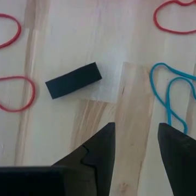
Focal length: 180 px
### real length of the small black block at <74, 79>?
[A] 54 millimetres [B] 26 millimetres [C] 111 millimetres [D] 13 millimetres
[A]

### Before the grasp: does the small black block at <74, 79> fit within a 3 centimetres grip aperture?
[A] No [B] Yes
[B]

